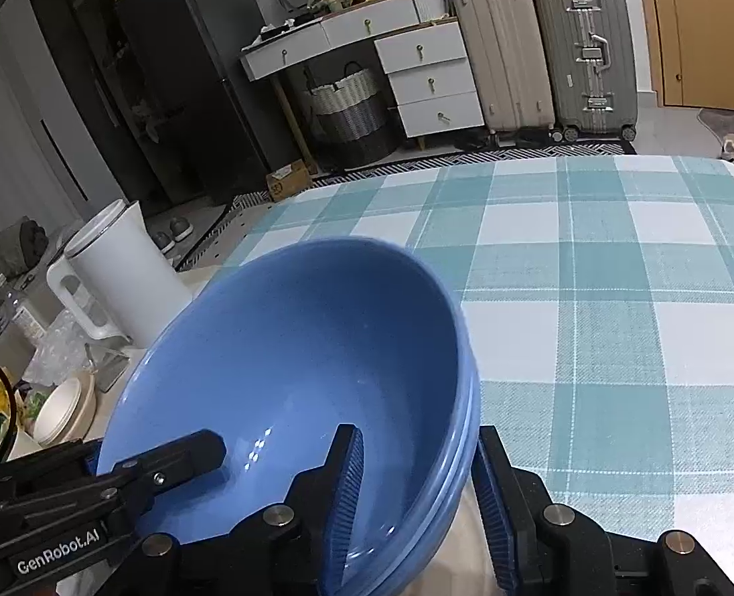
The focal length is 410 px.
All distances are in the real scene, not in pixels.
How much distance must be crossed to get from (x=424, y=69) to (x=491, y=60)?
0.994ft

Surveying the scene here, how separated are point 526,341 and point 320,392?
0.168m

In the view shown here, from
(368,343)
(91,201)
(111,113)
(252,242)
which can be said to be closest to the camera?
(368,343)

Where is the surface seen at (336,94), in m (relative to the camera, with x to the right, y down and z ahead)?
(-0.168, -0.986, 1.804)

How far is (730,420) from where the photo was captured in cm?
17.3

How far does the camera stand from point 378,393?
0.594 feet

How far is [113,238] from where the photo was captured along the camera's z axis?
565 millimetres

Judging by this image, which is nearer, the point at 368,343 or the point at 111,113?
the point at 368,343

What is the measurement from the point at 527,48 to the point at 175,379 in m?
1.773

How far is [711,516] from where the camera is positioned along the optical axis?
14.1 cm

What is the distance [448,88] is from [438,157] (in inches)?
13.41

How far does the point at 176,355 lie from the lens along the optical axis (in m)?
0.204

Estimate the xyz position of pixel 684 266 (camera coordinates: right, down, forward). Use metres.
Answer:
(0.273, -0.035, 0.277)

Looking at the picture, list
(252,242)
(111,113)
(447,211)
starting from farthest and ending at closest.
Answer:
(111,113) > (252,242) > (447,211)

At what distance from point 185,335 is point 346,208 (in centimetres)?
39.0

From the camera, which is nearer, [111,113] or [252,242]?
[252,242]

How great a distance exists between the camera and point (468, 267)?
0.376 metres

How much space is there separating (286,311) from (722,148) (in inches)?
73.89

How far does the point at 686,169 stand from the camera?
1.241 ft

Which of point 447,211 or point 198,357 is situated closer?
point 198,357

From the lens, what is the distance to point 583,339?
268 millimetres

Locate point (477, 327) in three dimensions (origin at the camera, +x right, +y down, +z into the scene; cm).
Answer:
(8.8, 2.3, 31.6)

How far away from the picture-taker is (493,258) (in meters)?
0.373
